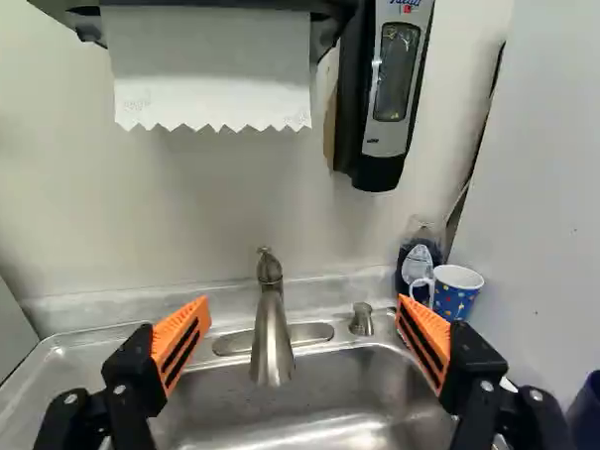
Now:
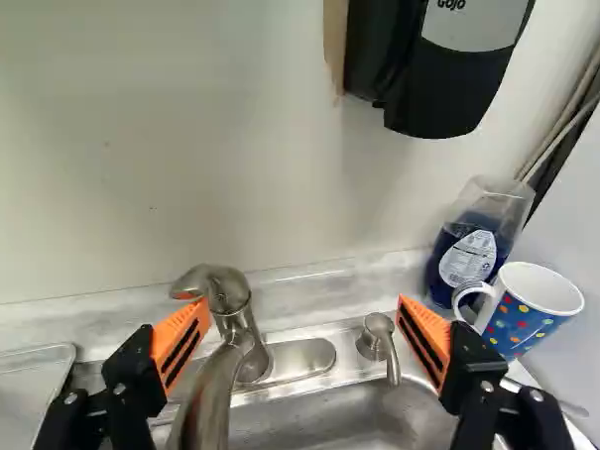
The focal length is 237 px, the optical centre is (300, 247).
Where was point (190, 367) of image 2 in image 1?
[234, 337]
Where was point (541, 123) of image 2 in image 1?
[450, 184]
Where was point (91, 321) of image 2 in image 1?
[171, 303]
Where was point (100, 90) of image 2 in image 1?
[217, 168]
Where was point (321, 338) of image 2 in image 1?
[323, 322]
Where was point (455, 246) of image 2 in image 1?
[408, 256]
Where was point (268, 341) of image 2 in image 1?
[287, 320]
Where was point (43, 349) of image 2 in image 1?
[132, 323]
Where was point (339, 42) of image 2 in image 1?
[330, 149]
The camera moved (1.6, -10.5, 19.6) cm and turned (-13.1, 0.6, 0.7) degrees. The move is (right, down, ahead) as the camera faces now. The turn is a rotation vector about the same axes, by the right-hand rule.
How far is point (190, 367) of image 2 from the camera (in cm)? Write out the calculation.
Match in image 1: (234, 337)
Lens distortion: small
With the camera's turn undone = (234, 337) rotated by (13.1, -0.6, -0.7) degrees = (236, 280)
Disparity in y = 280 - 367 = -87 px
Pixels from centre = 280 - 247 = 33 px
Depth = (focal length · move down - pixels from centre · move ahead) / disparity = (237 · (-10.5) - 33 · 19.6) / (-87) = (-2488.5 - 646.8) / (-87) = -3135.3 / (-87) = 36.0 cm
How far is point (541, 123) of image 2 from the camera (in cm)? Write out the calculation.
Match in image 1: (450, 184)
Lens distortion: too large to triangulate
Depth ≈ 31.0 cm
